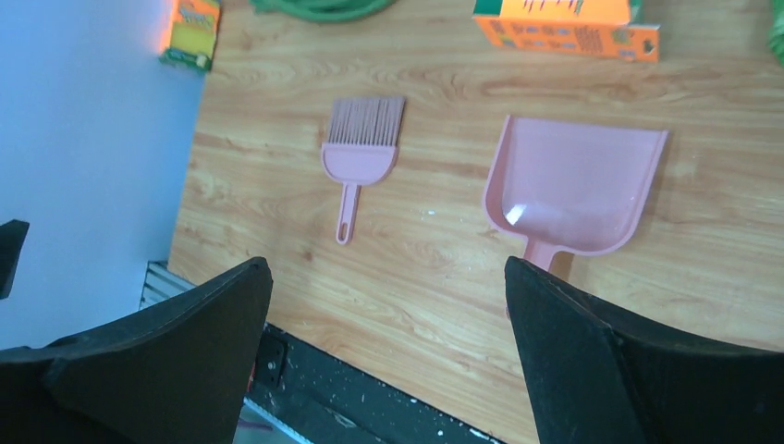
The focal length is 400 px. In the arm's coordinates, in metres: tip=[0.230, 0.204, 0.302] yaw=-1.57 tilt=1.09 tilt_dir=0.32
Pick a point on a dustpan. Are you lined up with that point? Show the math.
Dustpan: at (574, 185)
Spot straight below the gripper: (537, 268)
Gap right in the image: about 0.040 m
Gap up in the image: about 0.080 m
Image right, in the arm's axes = (cos(yaw), sin(yaw)) = (cos(-1.57), sin(-1.57)) = (0.001, -1.000)
Image up, in the arm's axes = (-sin(yaw), cos(yaw)) = (1.000, 0.001)
Move = gap right * image right + gap up * image up = 0.040 * (0.001, -1.000) + 0.080 * (1.000, 0.001) = (0.080, -0.040) m
Target = tip + move = (0.230, 0.204) + (0.080, -0.040) = (0.310, 0.164) m
Distance to move = sqrt(0.080^2 + (-0.040)^2) = 0.089 m
Lined up (within 0.02 m)? 0.089 >= 0.02, so no
